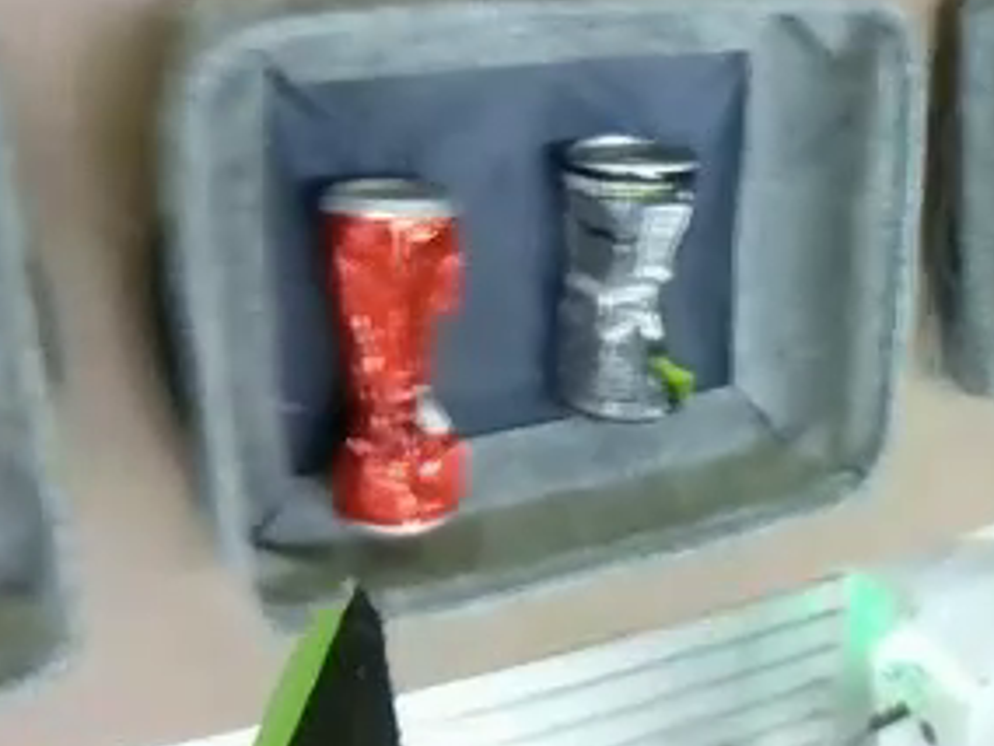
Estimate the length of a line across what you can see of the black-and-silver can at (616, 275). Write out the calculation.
Physical size: about 4.2 cm
Endpoints: (566, 275), (671, 277)
Apparent size = sqrt((671 - 566)^2 + (277 - 275)^2) = 105 px
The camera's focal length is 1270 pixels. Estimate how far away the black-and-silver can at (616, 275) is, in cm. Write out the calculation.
Distance from the camera = focal length * physical size / apparent size = 1270 * 4.2 / 105 = 50.8 cm
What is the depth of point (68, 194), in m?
0.418
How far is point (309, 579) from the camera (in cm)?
46.4
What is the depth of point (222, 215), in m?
0.439
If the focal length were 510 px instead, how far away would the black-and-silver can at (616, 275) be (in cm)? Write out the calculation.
Distance from the camera = focal length * physical size / apparent size = 510 * 4.2 / 105 = 20.4 cm
